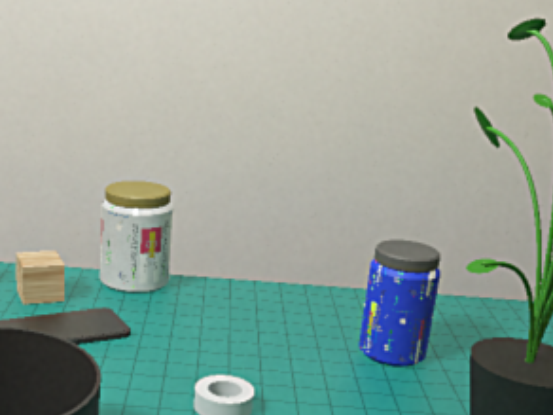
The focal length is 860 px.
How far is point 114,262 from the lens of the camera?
3.279 ft

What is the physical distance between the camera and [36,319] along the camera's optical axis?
0.89 m

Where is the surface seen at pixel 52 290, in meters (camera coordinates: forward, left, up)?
(0.955, 0.256, -0.094)

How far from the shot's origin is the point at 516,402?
697 mm

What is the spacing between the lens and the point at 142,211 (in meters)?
0.98

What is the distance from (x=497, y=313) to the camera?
1.07m

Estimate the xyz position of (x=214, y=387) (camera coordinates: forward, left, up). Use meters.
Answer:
(0.776, 0.056, -0.164)

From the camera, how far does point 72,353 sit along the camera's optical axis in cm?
64.5

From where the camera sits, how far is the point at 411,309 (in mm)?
868

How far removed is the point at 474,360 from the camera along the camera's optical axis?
722mm

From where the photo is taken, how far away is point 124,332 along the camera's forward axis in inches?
34.84
